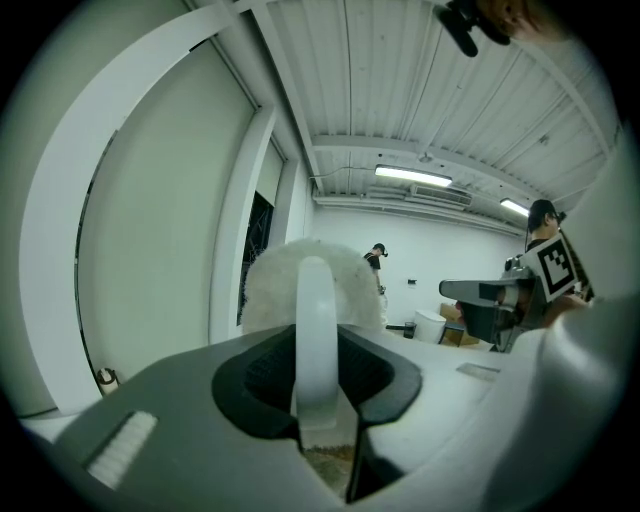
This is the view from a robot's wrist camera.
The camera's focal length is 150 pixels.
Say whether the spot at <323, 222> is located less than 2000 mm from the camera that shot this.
no
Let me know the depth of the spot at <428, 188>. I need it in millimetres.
I'd say 2237 mm.
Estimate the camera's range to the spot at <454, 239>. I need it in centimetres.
286.0 cm from the camera.
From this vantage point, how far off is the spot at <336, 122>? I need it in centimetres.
It's about 151.5 cm away.
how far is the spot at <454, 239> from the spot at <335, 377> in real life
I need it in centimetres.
roughly 431.3 cm
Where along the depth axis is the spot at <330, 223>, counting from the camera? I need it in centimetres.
325.1 cm from the camera.
